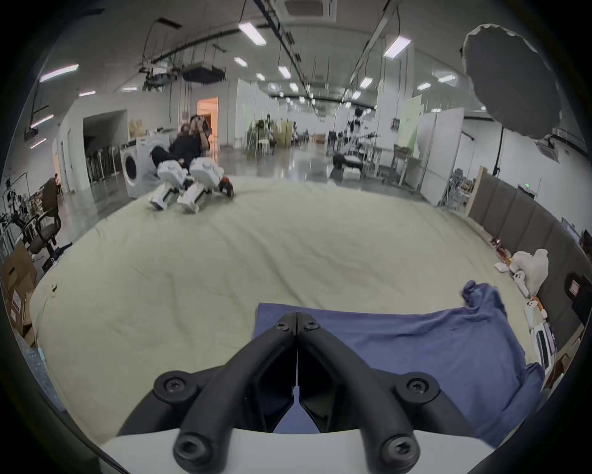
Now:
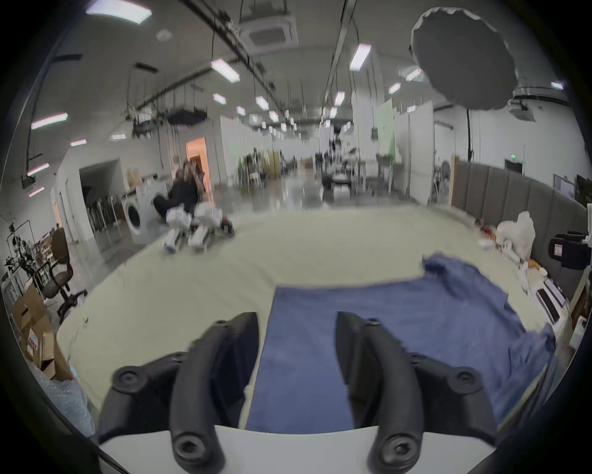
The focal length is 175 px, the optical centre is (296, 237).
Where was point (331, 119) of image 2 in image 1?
[352, 102]
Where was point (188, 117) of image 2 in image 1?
[205, 75]
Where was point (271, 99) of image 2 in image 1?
[294, 70]
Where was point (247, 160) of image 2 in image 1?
[259, 125]
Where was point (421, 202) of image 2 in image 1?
[431, 202]
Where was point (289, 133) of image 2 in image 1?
[307, 106]
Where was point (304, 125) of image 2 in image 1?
[324, 101]
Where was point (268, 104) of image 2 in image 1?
[290, 74]
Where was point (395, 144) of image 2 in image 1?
[416, 140]
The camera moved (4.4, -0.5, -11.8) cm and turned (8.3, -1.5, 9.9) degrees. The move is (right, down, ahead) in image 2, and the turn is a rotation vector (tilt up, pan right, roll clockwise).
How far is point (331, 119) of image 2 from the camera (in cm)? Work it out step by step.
In image 1: (352, 102)
Lens distortion: too large to triangulate
Depth ≈ 584.8 cm
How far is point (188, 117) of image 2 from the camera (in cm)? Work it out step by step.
In image 1: (205, 75)
Lens distortion: too large to triangulate
Depth ≈ 471.8 cm
